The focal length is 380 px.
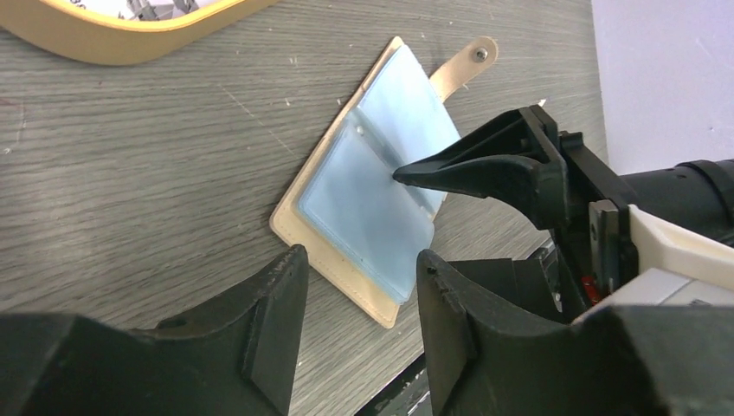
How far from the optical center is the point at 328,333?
20.0 cm

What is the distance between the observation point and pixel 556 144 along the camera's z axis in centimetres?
16.5

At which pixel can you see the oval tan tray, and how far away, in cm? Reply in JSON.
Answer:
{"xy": [112, 48], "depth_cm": 11.3}

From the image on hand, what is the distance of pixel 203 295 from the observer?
0.15 metres

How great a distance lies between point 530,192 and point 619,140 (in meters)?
0.64

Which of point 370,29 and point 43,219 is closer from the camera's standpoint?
point 43,219

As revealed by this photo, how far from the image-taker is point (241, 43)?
17.0 centimetres

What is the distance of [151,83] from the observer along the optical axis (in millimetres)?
143

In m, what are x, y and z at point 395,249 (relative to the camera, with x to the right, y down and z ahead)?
(0.017, 0.024, 0.229)

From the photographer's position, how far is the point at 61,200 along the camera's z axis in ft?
0.40

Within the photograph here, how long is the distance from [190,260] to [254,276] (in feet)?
0.19

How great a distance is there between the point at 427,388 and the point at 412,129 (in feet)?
0.58

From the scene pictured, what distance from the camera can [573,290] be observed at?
0.489ft

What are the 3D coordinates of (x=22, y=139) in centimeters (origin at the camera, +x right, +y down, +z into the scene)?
(-10.8, -2.2, 11.7)

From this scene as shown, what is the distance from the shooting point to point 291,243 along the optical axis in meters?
0.18

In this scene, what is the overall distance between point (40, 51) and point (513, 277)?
9.13 inches

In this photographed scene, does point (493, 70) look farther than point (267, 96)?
Yes

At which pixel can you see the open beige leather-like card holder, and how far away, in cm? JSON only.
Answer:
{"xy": [372, 204], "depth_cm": 21.6}

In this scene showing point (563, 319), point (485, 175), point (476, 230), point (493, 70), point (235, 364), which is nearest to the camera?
point (235, 364)
